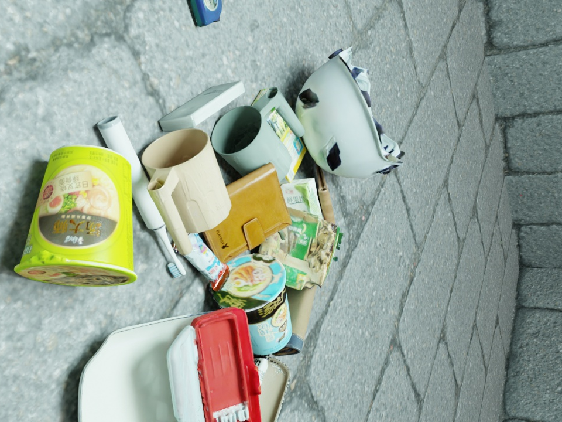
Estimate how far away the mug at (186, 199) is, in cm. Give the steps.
Opposite edges: (150, 143), (190, 252)
Physical span across the view ≈ 14.0 cm
Apparent span = sqrt((190 - 150)^2 + (252 - 143)^2) = 116 px
Focal length ≈ 540 px
Distance from the camera = focal length * physical span / apparent span = 540 * 14.0 / 116 = 65.2 cm
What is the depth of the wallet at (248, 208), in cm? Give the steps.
Opposite edges: (203, 236), (282, 194)
Physical span across the view ≈ 12.8 cm
Apparent span = sqrt((282 - 203)^2 + (236 - 194)^2) = 89 px
Distance from the camera = focal length * physical span / apparent span = 540 * 12.8 / 89 = 77.7 cm
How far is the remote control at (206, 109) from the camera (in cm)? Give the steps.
Opposite edges: (163, 131), (242, 82)
Physical span across the view ≈ 12.5 cm
Apparent span = sqrt((242 - 163)^2 + (131 - 82)^2) = 93 px
Distance from the camera = focal length * physical span / apparent span = 540 * 12.5 / 93 = 72.6 cm
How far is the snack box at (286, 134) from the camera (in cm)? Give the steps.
Opposite edges: (260, 89), (296, 173)
Physical span across the view ≈ 15.1 cm
Apparent span = sqrt((296 - 260)^2 + (173 - 89)^2) = 91 px
Distance from the camera = focal length * physical span / apparent span = 540 * 15.1 / 91 = 89.6 cm
